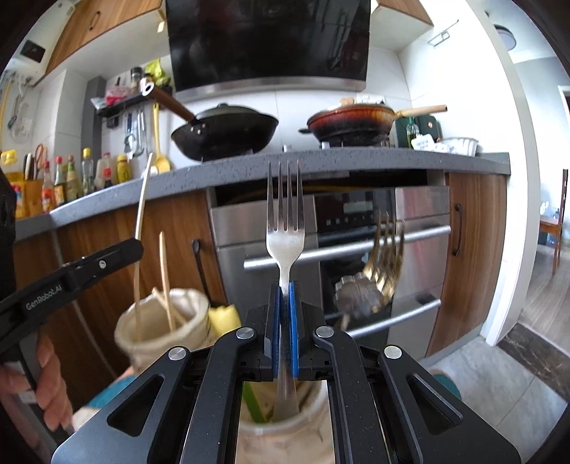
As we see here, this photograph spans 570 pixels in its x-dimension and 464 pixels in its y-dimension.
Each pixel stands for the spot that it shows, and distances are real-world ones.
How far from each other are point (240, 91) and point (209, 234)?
0.777 m

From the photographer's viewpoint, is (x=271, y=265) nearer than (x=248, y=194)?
Yes

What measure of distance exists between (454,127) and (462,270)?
2.284 ft

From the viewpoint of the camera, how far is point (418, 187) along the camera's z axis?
44.8 centimetres

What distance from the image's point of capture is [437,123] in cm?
78.7

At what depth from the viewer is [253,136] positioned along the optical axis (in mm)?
608

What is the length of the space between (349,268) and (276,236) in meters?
0.365

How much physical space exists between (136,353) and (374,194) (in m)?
0.470

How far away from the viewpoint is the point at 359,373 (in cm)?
5.7

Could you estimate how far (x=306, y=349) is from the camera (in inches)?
2.91

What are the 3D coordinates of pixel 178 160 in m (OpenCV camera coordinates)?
(-0.483, -0.342, 0.871)

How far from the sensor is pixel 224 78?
2.467 ft

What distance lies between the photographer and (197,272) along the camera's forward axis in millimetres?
417

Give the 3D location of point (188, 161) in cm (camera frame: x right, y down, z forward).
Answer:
(-43.4, -33.3, 88.3)

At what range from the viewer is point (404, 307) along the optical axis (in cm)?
51.7

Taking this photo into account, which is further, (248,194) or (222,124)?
(222,124)

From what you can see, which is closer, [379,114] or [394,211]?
[394,211]

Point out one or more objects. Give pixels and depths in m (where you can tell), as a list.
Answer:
- steel oven (371,228)
- silver fork (285,228): 0.143 m
- gold fork (387,257)
- green strip (255,403)
- dull metal utensil (356,296): 0.114 m
- shorter loose chopstick (166,282)
